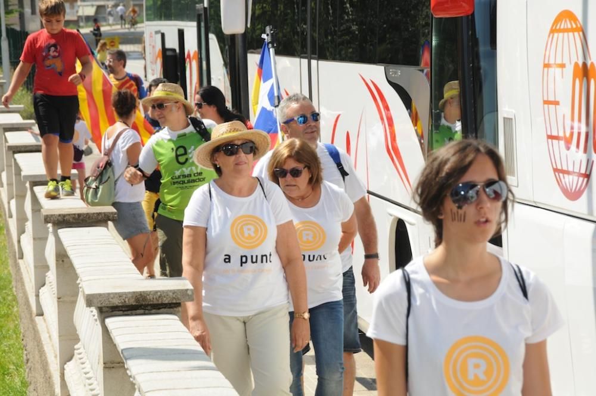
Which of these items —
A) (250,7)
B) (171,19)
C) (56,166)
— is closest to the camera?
(56,166)

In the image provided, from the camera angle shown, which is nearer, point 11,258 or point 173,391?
point 173,391

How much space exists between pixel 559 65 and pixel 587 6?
1.56 ft

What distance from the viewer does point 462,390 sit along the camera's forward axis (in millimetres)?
5076

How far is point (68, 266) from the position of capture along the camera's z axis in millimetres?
10886

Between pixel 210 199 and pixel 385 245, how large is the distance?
3.97 m

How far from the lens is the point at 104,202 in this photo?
1361 cm

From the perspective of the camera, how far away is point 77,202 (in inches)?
524

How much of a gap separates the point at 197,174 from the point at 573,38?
4204mm

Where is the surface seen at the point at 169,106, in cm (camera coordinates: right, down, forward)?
(-80, -57, 1167)

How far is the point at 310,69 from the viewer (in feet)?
48.3

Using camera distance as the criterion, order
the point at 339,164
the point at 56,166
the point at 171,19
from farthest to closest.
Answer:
the point at 171,19 > the point at 56,166 > the point at 339,164

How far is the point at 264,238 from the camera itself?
27.6ft

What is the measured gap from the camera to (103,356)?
733 cm

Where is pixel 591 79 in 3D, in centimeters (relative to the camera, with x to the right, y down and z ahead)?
(115, -47, 737)

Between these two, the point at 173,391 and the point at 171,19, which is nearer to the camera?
the point at 173,391

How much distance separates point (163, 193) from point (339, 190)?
2474 mm

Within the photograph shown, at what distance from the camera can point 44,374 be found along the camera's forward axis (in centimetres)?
1179

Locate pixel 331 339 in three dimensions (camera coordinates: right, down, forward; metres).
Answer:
(0.16, 0.70, 9.27)

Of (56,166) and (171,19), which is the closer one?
(56,166)

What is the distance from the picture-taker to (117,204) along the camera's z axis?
14.3 m

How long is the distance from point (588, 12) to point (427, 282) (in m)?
2.67

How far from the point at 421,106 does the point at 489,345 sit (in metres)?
6.19
